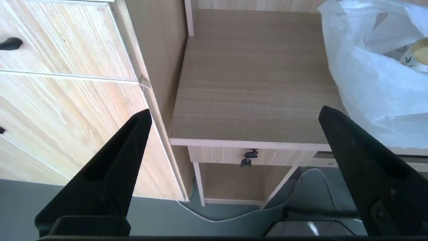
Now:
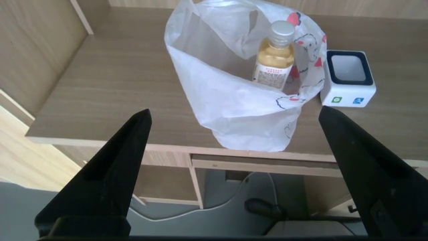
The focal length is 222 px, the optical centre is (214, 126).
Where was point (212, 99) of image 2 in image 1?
[398, 98]
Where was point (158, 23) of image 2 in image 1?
[252, 25]
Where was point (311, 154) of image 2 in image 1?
out of view
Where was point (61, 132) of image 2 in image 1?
[204, 132]
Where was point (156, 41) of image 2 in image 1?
[257, 42]
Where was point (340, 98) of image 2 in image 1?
out of view
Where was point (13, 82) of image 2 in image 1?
[157, 83]
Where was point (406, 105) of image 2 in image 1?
out of view
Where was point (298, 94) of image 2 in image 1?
out of view
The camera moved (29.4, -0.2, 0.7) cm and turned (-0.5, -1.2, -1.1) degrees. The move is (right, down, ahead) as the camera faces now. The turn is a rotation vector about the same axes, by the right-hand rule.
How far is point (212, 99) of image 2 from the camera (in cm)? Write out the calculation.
In image 1: (398, 98)
Lens distortion: small
With the camera's turn undone = (398, 98) rotated by (0.5, 1.2, 1.1) degrees = (407, 99)
Parallax in x = 407 − 212 = 195 px
Pixels from centre = 407 − 214 = 193 px
Depth = (focal length × move right − pixels from centre × move ahead) ÷ parallax = (222 × 29.4 − 193 × 0.7) ÷ 195 = (6526.8 − 135.1) ÷ 195 = 6391.7 ÷ 195 = 32.8 cm
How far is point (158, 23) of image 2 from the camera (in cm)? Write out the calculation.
In image 1: (252, 25)
Lens distortion: small
With the camera's turn undone = (252, 25) rotated by (0.5, 1.2, 1.1) degrees = (259, 23)
Parallax in x = 259 − 158 = 101 px
Pixels from centre = 259 − 214 = 45 px
Depth = (focal length × move right − pixels from centre × move ahead) ÷ parallax = (222 × 29.4 − 45 × 0.7) ÷ 101 = (6526.8 − 31.5) ÷ 101 = 6495.3 ÷ 101 = 64.3 cm
